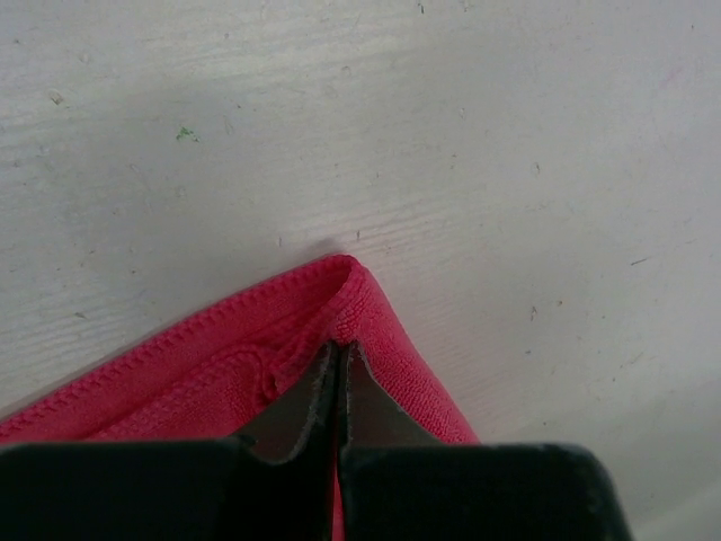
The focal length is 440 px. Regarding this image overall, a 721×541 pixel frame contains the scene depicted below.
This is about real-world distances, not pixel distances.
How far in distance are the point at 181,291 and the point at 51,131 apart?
58 millimetres

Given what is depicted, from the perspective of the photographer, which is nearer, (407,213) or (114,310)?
(114,310)

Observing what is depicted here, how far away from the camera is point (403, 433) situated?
0.251 feet

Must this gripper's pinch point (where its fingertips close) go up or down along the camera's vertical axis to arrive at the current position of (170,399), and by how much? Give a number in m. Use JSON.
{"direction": "down", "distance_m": 0.018}

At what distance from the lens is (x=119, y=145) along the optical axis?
12.7 centimetres

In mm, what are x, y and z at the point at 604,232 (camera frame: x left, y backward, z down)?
(-108, -199, -19)

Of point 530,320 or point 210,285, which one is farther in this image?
point 530,320

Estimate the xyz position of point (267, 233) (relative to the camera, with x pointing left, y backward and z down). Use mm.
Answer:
(34, -149, -14)

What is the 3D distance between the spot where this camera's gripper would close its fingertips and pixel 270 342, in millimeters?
26

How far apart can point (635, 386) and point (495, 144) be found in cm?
16.9

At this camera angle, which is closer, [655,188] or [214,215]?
[214,215]

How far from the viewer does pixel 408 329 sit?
18.0 centimetres

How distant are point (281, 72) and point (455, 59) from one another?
61 mm

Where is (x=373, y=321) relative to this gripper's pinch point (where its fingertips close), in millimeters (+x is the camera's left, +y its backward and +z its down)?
(-10, -6, -8)

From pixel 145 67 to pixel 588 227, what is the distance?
0.594 feet

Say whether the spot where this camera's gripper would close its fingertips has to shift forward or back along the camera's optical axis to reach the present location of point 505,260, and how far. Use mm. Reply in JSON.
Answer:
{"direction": "forward", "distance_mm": 37}

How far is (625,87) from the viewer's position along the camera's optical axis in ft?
0.586

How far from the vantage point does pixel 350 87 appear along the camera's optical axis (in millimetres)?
143

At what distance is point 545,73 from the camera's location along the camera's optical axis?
0.165 metres

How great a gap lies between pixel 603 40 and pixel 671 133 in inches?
2.32

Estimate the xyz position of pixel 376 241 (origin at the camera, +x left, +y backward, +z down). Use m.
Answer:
(-0.003, -0.163, -0.012)

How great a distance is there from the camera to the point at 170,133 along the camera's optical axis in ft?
0.427

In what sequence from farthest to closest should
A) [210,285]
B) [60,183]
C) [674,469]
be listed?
[674,469] → [210,285] → [60,183]

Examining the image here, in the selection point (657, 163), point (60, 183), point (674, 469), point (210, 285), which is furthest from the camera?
point (674, 469)

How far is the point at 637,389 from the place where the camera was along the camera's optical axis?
0.801 ft

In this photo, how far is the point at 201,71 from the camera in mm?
128

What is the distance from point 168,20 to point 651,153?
198 millimetres
